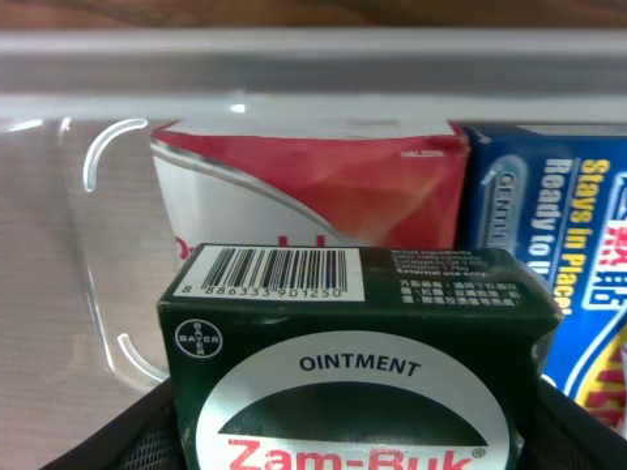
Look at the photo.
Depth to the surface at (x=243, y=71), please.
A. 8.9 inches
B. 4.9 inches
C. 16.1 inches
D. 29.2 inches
B
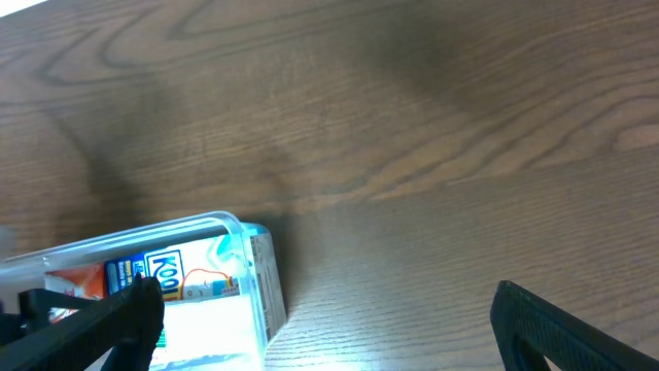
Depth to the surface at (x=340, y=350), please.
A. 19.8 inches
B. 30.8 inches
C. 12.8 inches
C
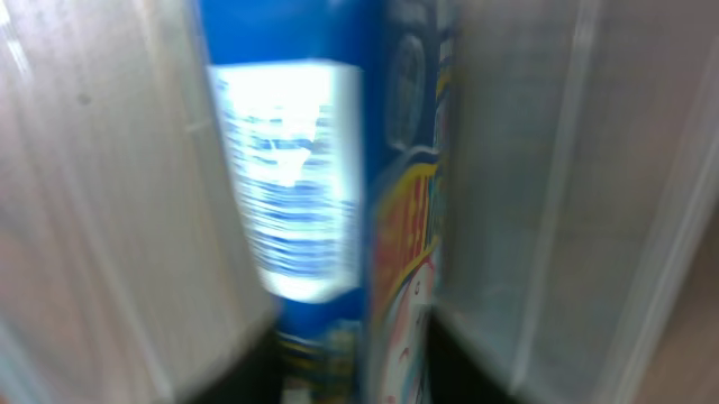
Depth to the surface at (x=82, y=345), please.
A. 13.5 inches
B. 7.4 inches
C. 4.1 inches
B
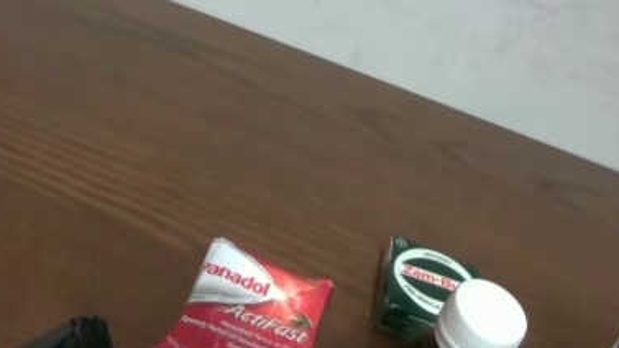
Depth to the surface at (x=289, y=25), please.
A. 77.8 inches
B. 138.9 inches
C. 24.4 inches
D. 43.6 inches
C
